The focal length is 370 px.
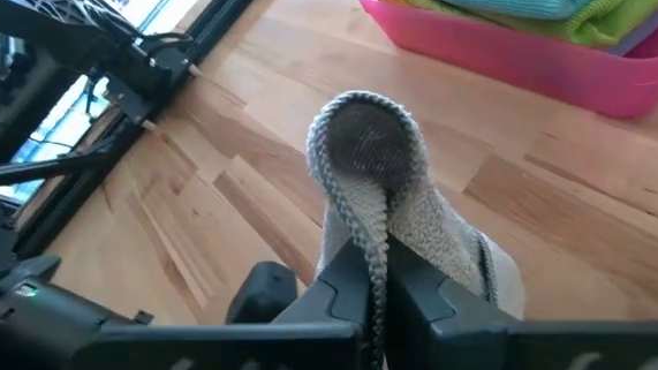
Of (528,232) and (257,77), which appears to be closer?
(528,232)

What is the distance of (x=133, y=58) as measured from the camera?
1.749ft

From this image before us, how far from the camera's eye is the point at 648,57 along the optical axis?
0.236m

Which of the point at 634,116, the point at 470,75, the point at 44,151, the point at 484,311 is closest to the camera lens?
the point at 484,311

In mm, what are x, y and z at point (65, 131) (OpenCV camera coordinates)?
(-513, -103, 732)

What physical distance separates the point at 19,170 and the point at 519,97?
61.5 cm

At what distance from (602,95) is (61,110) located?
0.949 metres

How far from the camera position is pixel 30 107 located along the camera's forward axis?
797 millimetres

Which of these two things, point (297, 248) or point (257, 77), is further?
point (257, 77)

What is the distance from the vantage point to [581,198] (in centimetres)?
23.3

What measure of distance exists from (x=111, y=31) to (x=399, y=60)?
383 millimetres

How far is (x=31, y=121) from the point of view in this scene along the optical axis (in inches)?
31.69

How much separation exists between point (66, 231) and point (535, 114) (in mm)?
638

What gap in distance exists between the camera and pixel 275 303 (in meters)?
0.212

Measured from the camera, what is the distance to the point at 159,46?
562 mm

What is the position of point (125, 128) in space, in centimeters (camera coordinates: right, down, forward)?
(-30.8, -8.5, 56.9)

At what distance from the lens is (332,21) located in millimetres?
461

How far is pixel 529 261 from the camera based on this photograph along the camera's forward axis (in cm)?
23.3

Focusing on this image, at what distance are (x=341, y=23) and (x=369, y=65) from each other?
9.4 cm

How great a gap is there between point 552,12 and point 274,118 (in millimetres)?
295

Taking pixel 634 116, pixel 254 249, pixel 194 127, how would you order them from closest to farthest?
pixel 634 116 → pixel 254 249 → pixel 194 127

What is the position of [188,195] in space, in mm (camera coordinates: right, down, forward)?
(-168, 12, 451)

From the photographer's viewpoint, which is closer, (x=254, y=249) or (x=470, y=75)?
(x=470, y=75)
